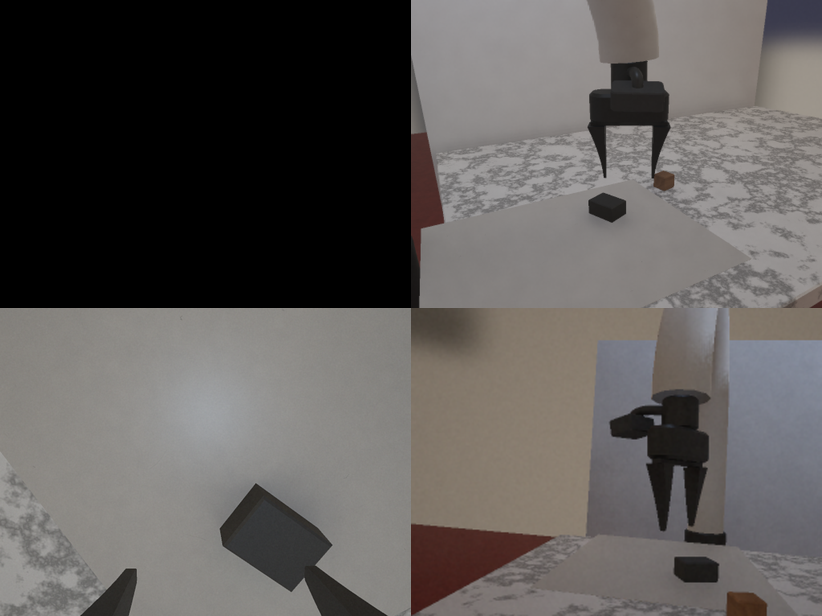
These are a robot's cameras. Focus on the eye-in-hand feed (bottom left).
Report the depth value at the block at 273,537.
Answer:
Roughly 7.1 in.
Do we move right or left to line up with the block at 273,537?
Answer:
Right.
